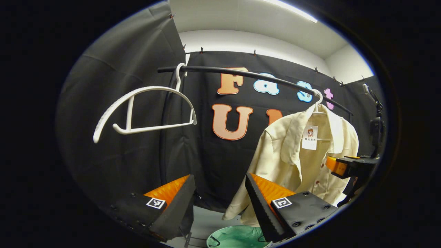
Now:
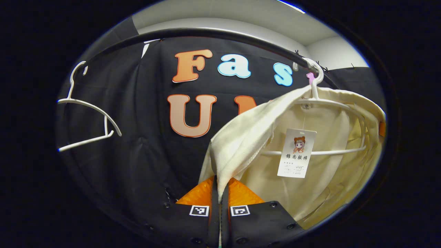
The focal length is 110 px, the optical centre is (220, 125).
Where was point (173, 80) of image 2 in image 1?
[218, 92]
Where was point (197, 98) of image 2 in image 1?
[237, 109]
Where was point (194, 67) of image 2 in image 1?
[235, 83]
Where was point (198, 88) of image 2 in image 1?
[238, 100]
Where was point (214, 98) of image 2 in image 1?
[251, 110]
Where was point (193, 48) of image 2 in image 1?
[232, 65]
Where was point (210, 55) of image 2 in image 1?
[247, 73]
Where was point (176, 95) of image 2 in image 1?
[220, 104]
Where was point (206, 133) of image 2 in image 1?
[242, 137]
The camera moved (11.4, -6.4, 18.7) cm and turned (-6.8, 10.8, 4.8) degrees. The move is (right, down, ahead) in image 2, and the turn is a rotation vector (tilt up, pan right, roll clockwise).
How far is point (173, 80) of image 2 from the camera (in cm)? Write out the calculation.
Match in image 1: (218, 92)
Lens distortion: too large to triangulate
Depth by eye ≈ 69.6 cm
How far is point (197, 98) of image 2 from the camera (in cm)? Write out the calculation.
Match in image 1: (237, 109)
Lens distortion: too large to triangulate
Depth by eye ≈ 72.2 cm
